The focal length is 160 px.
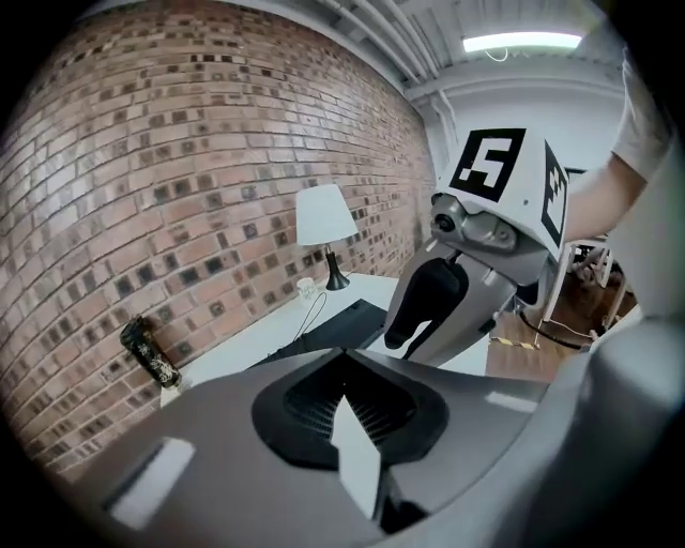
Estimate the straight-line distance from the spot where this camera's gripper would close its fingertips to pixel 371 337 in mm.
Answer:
244

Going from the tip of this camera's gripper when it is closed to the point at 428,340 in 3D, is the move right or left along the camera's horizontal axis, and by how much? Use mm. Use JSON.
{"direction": "right", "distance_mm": 54}

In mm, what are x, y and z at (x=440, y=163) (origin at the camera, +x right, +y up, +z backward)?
(1559, 1718, -2037)

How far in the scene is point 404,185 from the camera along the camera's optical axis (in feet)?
4.258

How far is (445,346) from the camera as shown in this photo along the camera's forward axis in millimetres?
92

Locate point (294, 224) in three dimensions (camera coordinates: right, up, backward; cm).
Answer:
(-17.7, 18.0, -58.5)

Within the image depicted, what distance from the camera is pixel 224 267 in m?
0.423

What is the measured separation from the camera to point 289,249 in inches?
22.91

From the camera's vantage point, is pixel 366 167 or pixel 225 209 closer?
pixel 225 209

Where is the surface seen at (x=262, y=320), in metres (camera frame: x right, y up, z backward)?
(-0.267, -0.166, -0.504)

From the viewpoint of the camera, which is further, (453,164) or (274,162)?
(274,162)

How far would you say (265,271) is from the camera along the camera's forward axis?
0.524 m

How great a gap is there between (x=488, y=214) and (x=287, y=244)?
577 mm

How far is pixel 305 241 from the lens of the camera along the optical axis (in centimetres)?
49.0

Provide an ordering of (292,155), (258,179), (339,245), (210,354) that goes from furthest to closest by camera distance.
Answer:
1. (339,245)
2. (292,155)
3. (258,179)
4. (210,354)

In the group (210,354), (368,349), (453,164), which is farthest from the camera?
(210,354)

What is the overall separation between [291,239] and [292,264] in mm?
97

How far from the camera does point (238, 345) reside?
40.6cm

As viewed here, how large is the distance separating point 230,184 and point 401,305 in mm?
558

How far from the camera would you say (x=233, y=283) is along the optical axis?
0.449m

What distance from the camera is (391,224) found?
114.6 cm

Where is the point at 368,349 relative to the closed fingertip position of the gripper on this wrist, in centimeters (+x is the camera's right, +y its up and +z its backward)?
(4.9, -11.1, -20.9)

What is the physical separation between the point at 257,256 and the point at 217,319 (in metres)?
0.237

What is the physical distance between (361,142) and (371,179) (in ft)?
0.771

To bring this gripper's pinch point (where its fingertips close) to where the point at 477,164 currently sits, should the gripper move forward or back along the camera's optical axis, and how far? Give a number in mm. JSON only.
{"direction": "back", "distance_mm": 28}

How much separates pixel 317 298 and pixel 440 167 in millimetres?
2844

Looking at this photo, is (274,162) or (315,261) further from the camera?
(315,261)
